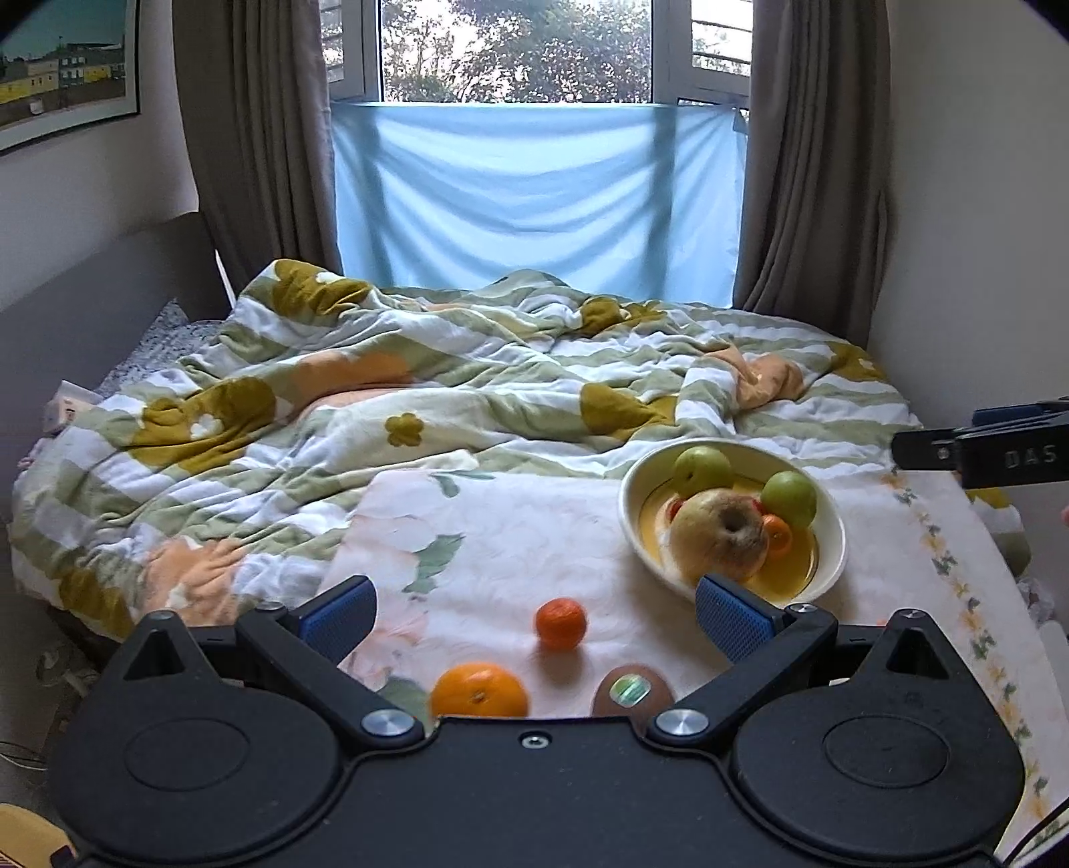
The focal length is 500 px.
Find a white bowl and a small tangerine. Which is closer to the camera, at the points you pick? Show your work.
White bowl: at (831, 526), depth ~ 36.8 cm
Small tangerine: at (560, 623), depth ~ 30.9 cm
Compare the depths: 30.9 < 36.8
Closer: small tangerine
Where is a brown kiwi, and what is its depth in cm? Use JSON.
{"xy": [630, 690], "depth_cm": 25.6}
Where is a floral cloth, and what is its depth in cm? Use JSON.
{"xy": [482, 535], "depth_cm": 40.6}
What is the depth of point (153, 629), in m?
0.075
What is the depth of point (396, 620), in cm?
33.8
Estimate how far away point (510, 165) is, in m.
1.317
